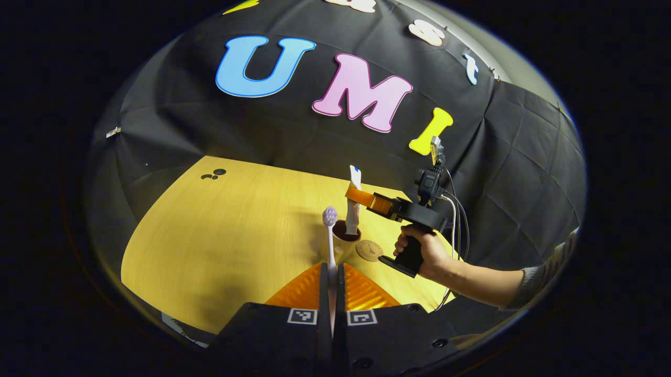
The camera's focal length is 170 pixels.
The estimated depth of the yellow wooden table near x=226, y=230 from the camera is 14 inches.
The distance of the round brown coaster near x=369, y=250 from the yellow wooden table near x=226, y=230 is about 16 inches.
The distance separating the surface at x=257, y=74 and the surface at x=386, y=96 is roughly 19 inches.
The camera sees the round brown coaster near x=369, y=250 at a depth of 19 inches.
